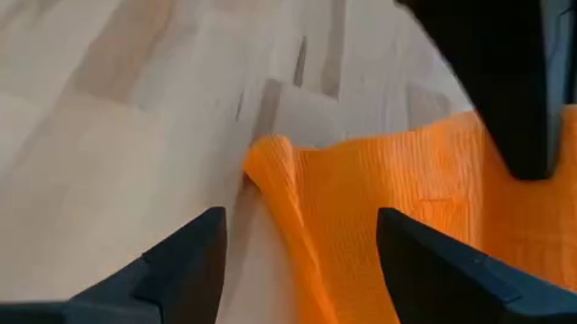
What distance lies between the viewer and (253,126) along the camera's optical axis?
193 mm

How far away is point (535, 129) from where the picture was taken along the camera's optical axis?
4.97 inches

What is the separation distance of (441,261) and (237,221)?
10.2 cm

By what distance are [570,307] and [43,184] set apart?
6.38 inches

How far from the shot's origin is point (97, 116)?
0.168m

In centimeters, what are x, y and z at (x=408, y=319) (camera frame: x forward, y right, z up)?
(8.9, 2.7, -3.6)

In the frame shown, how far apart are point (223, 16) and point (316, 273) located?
0.528 feet

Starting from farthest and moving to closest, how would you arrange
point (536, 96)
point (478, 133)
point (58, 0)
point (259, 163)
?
point (58, 0)
point (259, 163)
point (478, 133)
point (536, 96)

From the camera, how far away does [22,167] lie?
146 millimetres

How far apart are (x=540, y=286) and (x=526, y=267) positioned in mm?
76

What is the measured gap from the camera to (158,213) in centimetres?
15.4

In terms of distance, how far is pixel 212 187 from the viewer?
0.168m

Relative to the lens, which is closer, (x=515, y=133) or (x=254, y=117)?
(x=515, y=133)

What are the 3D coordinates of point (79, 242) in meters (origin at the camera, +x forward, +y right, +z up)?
(0.139, -0.077, -0.030)

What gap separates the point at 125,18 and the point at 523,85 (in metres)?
0.189

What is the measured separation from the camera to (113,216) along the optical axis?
148 mm

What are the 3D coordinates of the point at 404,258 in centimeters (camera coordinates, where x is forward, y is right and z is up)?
(9.0, 2.6, -2.2)

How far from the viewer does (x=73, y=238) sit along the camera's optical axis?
0.455ft

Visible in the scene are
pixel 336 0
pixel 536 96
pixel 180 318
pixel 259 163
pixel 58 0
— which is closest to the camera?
pixel 180 318

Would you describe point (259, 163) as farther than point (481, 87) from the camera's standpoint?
Yes

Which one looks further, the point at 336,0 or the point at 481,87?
the point at 336,0

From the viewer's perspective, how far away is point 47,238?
0.136 m

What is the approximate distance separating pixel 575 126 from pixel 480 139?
0.027 metres
